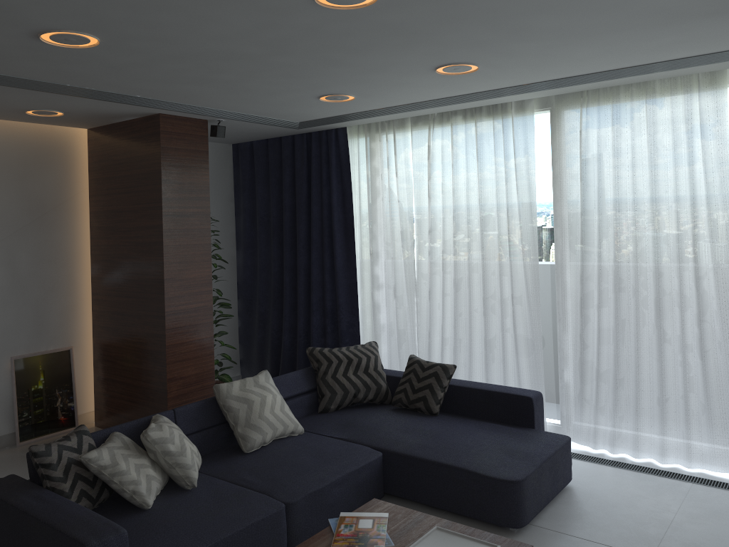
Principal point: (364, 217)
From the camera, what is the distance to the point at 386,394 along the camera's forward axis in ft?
15.3

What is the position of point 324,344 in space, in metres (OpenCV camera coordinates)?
(-0.38, 1.21, 5.98)

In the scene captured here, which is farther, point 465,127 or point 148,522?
point 465,127

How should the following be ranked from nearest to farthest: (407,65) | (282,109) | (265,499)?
(265,499), (407,65), (282,109)

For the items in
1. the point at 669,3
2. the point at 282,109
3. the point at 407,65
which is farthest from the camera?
the point at 282,109

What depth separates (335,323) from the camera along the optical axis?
19.5 ft

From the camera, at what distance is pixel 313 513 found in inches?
128

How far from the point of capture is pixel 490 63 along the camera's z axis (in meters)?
3.58

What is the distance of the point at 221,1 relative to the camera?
8.11 feet

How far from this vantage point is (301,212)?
6.07 meters

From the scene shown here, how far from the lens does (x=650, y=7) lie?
2697 mm

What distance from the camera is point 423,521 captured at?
2.78 m

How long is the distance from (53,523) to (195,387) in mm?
2447

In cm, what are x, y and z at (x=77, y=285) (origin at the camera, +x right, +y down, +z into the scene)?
(-248, 59, 542)

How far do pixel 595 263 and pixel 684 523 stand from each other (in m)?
1.72

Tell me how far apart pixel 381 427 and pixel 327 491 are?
0.81 meters

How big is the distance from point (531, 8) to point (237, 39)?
134 centimetres

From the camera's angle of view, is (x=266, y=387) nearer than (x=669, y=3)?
No

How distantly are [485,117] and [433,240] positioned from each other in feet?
3.59

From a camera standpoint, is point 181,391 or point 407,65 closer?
point 407,65

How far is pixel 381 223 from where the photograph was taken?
5678mm

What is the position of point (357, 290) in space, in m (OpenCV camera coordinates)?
(-0.06, 0.67, 5.73)

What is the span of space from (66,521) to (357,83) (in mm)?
2780
